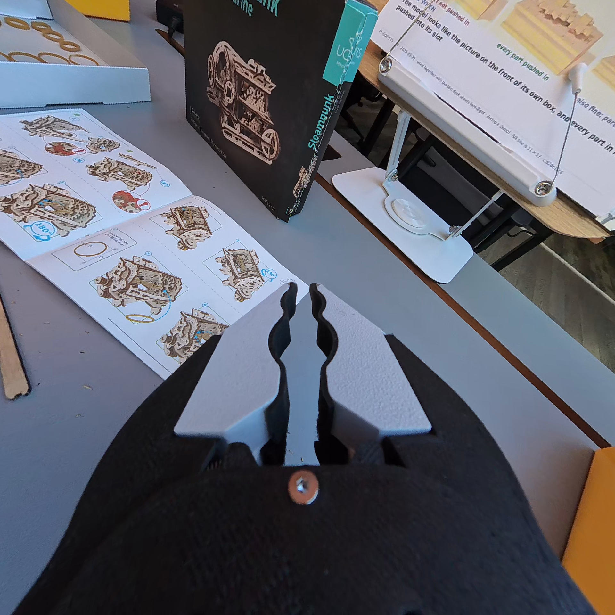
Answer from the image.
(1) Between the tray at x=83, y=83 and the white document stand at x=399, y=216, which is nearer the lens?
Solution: the tray
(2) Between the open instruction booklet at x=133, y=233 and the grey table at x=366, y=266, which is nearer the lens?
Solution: the open instruction booklet
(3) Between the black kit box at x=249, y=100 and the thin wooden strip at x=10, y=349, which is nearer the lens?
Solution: the thin wooden strip
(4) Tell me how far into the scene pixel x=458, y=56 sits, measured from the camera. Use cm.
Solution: 24.1 centimeters
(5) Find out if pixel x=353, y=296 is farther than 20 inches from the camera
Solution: no
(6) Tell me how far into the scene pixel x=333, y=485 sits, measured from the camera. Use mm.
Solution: 50 millimeters
